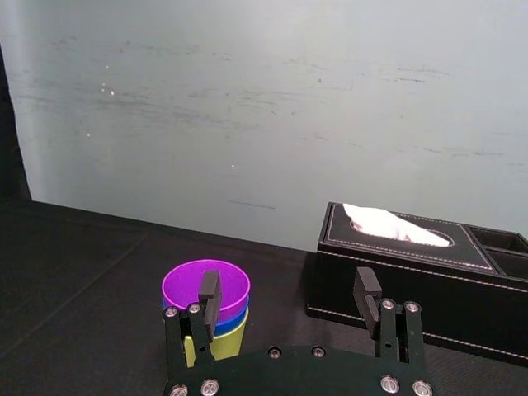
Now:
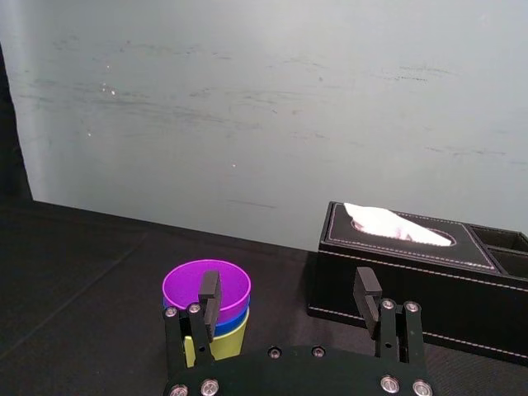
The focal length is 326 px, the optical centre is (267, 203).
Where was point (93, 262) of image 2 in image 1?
[92, 262]
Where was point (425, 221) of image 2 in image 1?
[423, 222]
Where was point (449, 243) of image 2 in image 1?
[447, 244]
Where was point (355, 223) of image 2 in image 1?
[354, 224]
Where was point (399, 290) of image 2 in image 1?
[398, 291]
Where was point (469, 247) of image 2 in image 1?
[467, 248]
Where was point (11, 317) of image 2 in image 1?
[10, 317]
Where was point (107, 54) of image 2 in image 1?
[107, 55]
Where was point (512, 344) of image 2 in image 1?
[510, 344]
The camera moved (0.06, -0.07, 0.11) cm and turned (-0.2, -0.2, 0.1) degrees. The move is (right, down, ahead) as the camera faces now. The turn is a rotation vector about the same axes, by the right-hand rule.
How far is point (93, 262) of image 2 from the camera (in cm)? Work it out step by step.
Match in image 1: (92, 262)
Lens distortion: small
Without the rotation = (92, 262) rotated by (0.2, 0.2, -0.1) degrees = (94, 261)
Shift in x = 94 - 93 = 1 px, too small to triangulate
Estimated depth ≈ 43.1 cm
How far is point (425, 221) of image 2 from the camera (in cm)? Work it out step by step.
Match in image 1: (423, 222)
Lens distortion: small
Without the rotation = (423, 222) rotated by (0.2, 0.2, -0.1) degrees = (424, 221)
Shift in x = 424 - 425 = -1 px, too small to triangulate
Estimated depth ≈ 40.0 cm
